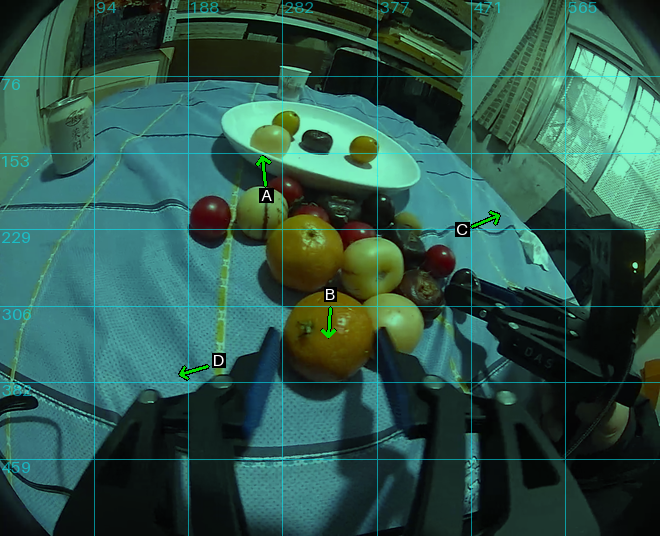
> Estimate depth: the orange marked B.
10.8cm
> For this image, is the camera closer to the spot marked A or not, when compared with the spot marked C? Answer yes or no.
Yes
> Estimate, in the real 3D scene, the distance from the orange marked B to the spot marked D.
7.8cm
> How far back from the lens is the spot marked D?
10.5cm
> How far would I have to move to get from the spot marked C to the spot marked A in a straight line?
40.9cm
